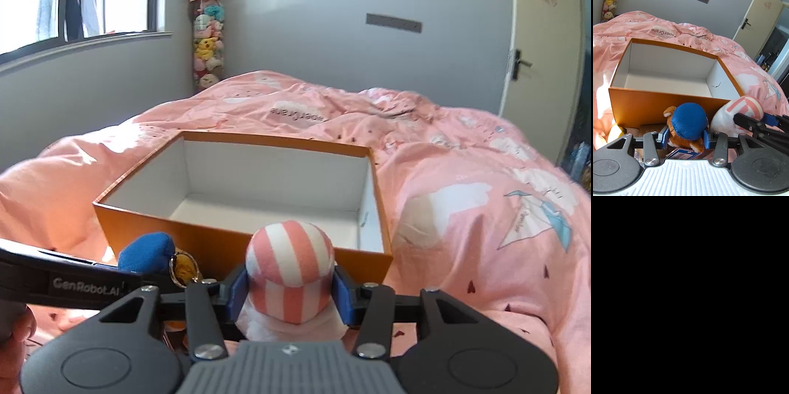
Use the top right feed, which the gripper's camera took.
The pink-and-white striped plush at (738, 111) lies at a distance from the small brown plush toy at (685, 129) of about 9 centimetres.
Measured point to point, point (594, 107) and the open orange cardboard box at (660, 105) are 18 centimetres apart.
The additional distance from the camera to the open orange cardboard box at (660, 105), beyond the small brown plush toy at (685, 129), is 6 centimetres.
The pink-and-white striped plush at (738, 111) and point (594, 107) differ in depth, and the closer of them is the pink-and-white striped plush at (738, 111).
From the look of it, point (632, 71) is 34 centimetres from the camera.
From where the picture was taken, point (685, 19) is about 176 centimetres away.
